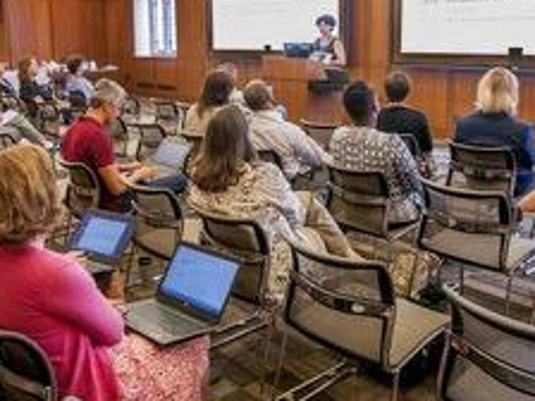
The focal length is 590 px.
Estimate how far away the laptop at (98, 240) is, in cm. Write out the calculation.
Edge pixels: (75, 228), (129, 245)
Actual size ≈ 22.5 cm
Size in the image = √((129 - 75)² + (245 - 228)²) = 57 px
Depth = focal length × actual size / size in the image = 590 × 22.5 / 57 = 232.9 cm
